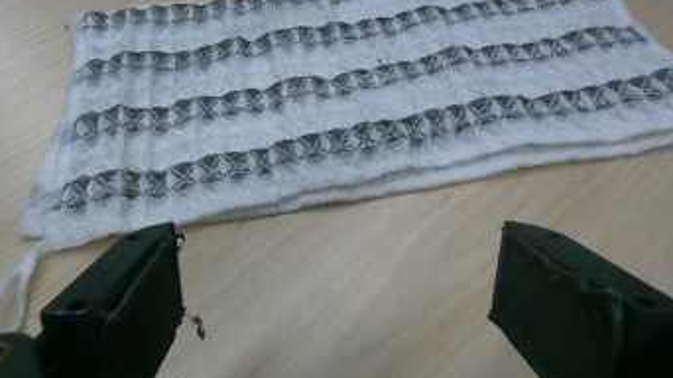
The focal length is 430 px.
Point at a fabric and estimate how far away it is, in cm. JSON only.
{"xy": [286, 99], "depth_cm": 18.6}
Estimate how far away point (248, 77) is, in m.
0.20
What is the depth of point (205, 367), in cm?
12.8
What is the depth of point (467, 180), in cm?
16.1
